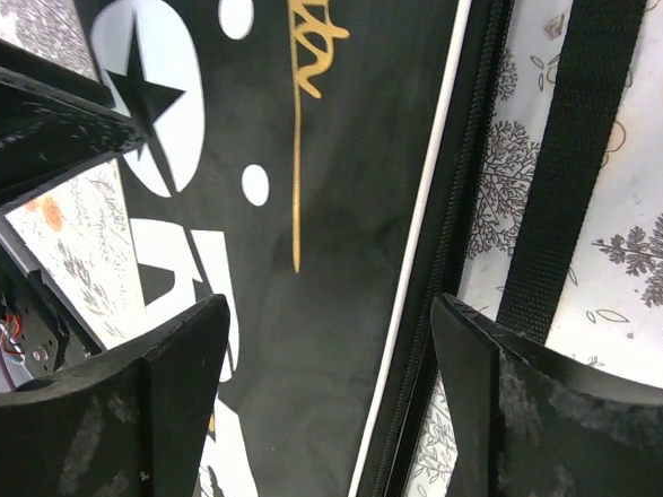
- Looking at this photo, what's the depth of pixel x=349, y=487? I need it in centimeters. Roughly is fine. Say it as you would aloud.
- nineteen centimetres
- Find the distance between pixel x=227, y=45 and the zipper at x=446, y=254. I need it in centimeters. Roughly is fine. Say it as you would aloud.
- eleven centimetres
- how far is pixel x=349, y=487 from pixel x=367, y=233 in real life
I need it in centimeters. Roughly is fine. Say it as you would aloud.
- eleven centimetres
- What's the camera depth reading for pixel x=577, y=377? I need it in centimeters. Roughly is fine. Say it as you would aloud.
- eight centimetres
- What depth does the camera see pixel x=610, y=297 at? I need it in centimeters. Roughly is fine. Say it as you would aloud.
- fifteen centimetres
